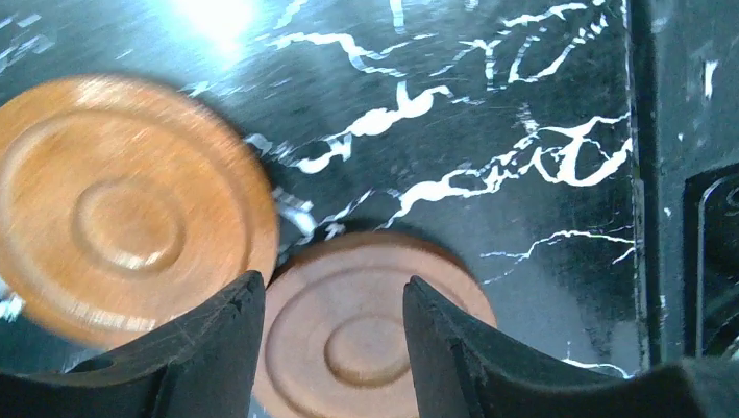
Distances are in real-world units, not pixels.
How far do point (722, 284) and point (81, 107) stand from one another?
27.0cm

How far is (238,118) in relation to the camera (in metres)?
0.157

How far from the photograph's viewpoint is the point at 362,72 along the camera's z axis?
0.156 m

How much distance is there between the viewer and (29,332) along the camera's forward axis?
0.181 meters

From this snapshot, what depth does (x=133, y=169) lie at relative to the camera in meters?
0.151

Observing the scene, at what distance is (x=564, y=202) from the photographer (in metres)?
0.184

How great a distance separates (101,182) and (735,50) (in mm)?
230

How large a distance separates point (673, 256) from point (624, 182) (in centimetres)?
4.9

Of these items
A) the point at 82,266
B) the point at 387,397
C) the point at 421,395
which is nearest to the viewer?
the point at 421,395

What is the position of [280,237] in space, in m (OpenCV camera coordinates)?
(-0.035, 0.011, 0.176)

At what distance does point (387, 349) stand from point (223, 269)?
79 mm

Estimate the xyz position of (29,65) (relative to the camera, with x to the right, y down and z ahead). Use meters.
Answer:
(-0.113, -0.048, 0.142)

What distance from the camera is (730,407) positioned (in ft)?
0.109

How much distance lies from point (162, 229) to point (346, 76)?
0.087 m

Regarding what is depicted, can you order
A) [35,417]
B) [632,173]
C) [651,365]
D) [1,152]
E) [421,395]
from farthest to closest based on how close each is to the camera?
[651,365] > [632,173] > [1,152] > [421,395] > [35,417]

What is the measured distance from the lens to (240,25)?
0.146 m

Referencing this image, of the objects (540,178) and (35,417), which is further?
(540,178)

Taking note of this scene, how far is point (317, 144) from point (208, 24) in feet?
0.173

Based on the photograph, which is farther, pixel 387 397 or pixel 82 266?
pixel 387 397

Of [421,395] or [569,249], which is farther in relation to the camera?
[569,249]

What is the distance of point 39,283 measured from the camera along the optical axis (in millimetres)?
160

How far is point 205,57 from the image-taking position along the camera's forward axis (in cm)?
14.8

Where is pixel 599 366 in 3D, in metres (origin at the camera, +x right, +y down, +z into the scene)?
(0.111, 0.076, 0.221)
